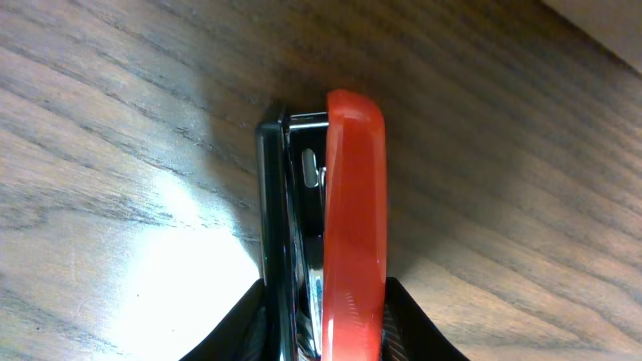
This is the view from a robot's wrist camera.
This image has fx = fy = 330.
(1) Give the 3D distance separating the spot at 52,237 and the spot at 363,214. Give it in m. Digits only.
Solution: 0.083
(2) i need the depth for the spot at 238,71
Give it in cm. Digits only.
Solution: 7.0
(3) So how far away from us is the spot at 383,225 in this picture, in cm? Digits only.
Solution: 7.2
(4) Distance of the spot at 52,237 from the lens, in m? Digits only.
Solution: 0.086
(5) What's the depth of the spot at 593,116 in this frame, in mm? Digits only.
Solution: 78
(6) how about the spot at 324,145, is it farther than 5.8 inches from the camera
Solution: no
